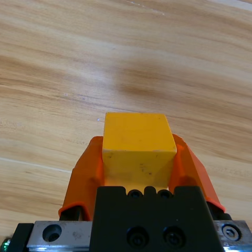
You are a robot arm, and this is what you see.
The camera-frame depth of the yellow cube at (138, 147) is 11.3 centimeters.
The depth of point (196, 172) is 9.9 centimeters.
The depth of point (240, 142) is 24.1 centimeters.
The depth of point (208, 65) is 20.6 centimeters.
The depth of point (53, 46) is 20.3 centimeters.
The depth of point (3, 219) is 30.4 centimeters.
